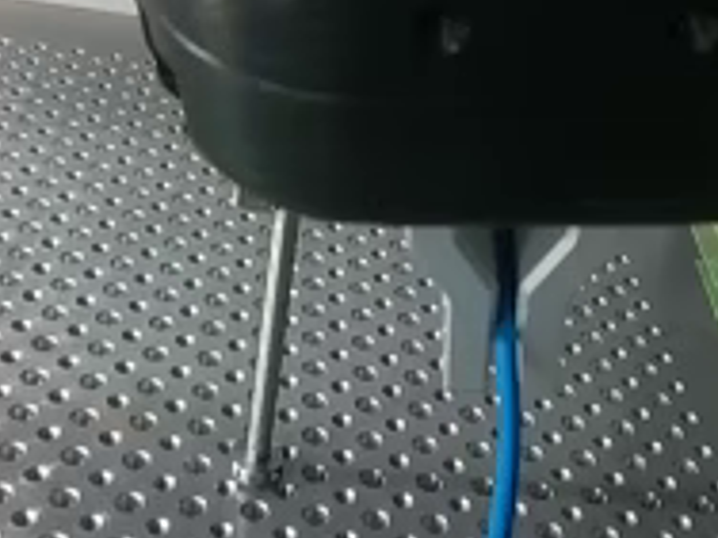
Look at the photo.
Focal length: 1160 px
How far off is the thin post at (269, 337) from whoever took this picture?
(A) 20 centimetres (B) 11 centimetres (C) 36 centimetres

C

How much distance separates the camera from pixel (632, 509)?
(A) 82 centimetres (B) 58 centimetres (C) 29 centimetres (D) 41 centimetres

D

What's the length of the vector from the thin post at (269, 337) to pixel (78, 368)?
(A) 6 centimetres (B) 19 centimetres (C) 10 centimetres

C

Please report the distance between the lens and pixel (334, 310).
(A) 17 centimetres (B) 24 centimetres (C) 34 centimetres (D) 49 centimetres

D

